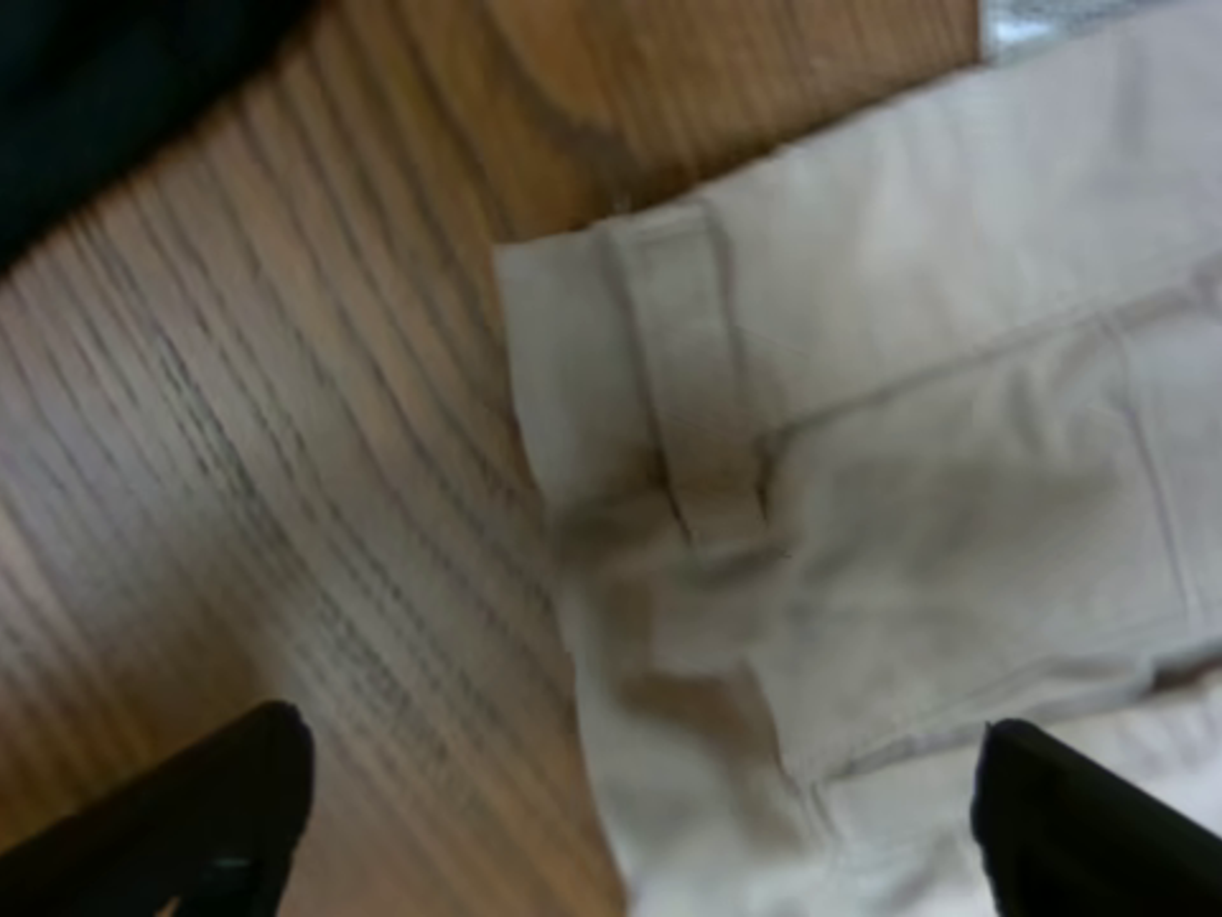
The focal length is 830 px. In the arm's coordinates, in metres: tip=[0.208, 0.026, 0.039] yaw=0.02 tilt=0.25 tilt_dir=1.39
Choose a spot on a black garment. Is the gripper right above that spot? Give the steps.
Black garment: pixel (11, 100)
Spot straight below the gripper: (630, 597)
Error right in the picture ≈ -0.089 m
Error up in the picture ≈ 0.078 m
Picture right, in the arm's axes = (cos(yaw), sin(yaw)) = (cos(0.02), sin(0.02)) = (1.000, 0.020)
Picture up, in the arm's axes = (-sin(yaw), cos(yaw)) = (-0.020, 1.000)
Move = error right × picture right + error up × picture up = -0.089 × (1.000, 0.020) + 0.078 × (-0.020, 1.000) = (-0.091, 0.076) m
Target = tip + move = (0.208, 0.026) + (-0.091, 0.076) = (0.117, 0.102) m
Length of the move = √((-0.091)² + 0.076²) = 0.119 m
Lined up (within 0.02 m)? 0.119 ≥ 0.02, so no
